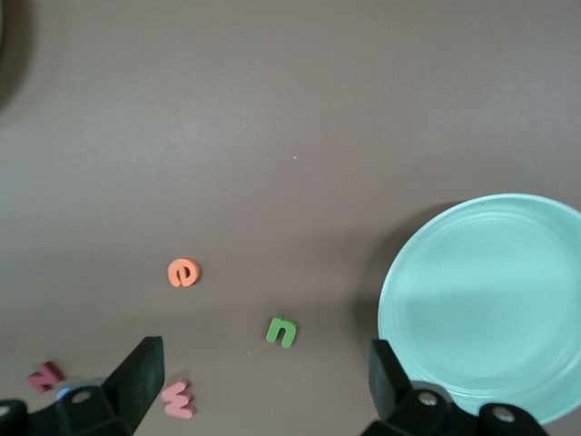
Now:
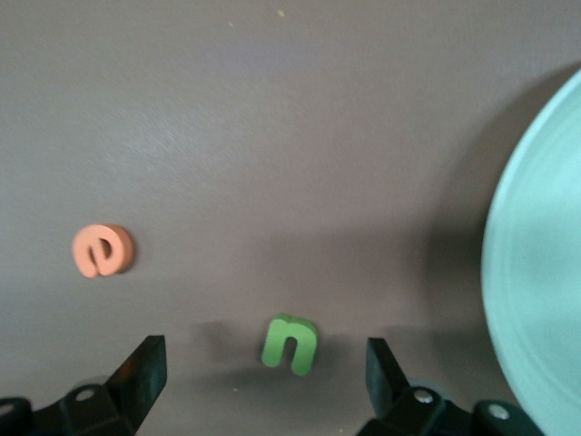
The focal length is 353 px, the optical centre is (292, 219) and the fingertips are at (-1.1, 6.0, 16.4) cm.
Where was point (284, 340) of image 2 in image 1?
[278, 329]
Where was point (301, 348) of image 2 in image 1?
[287, 334]
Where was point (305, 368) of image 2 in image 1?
[288, 344]
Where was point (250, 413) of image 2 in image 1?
[256, 366]
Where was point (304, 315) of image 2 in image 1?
[291, 317]
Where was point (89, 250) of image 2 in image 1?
[177, 272]
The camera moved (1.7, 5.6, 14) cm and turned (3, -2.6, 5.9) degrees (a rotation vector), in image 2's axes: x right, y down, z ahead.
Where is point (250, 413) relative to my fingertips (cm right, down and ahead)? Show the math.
Same point in image 1: (256, 366)
Lens distortion: small
Corrected for the turn = (256, 366) rotated by (-3, 2.6, -5.9) degrees = (288, 390)
Parallax in x = 288 - 250 = 38 px
Pixels from centre = 288 - 292 = -4 px
Depth = (focal length × move right - pixels from centre × move ahead) / parallax = (353 × 1.7 - (-4) × 14) / 38 = (600.1 - (-56)) / 38 = 656.1 / 38 = 17.3 cm
Right of the camera = (x - centre x) × depth / focal length = (250 - 292) × 17.3 / 353 = -2.1 cm
Down from the camera = (y - centre y) × depth / focal length = (413 - 219) × 17.3 / 353 = 9.5 cm
From the fingertips = (right, down, depth) - fingertips = (-2.1, 9.5, 17.3) - (-1.1, 6.0, 16.4) = (-1.0, 3.5, 0.9) cm
Between the fingers? no
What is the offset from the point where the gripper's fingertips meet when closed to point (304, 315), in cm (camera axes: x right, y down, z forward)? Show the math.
Same point in image 1: (291, 317)
Lens distortion: small
Corrected for the turn = (291, 317) rotated by (-3, 2.6, -5.9) degrees = (318, 336)
Parallax in y = 336 - 315 = 21 px
Pixels from centre = 336 - 219 = 117 px
Depth = (focal length × move down - pixels from centre × move ahead) / parallax = (353 × 5.6 - 117 × 14) / 21 = (1976.8 - 1638) / 21 = 338.8 / 21 = 16.1 cm
Right of the camera = (x - centre x) × depth / focal length = (304 - 292) × 16.1 / 353 = 0.5 cm
Down from the camera = (y - centre y) × depth / focal length = (315 - 219) × 16.1 / 353 = 4.4 cm
From the fingertips = (right, down, depth) - fingertips = (0.5, 4.4, 16.1) - (-1.1, 6.0, 16.4) = (1.6, -1.6, -0.3) cm
Between the fingers? maybe
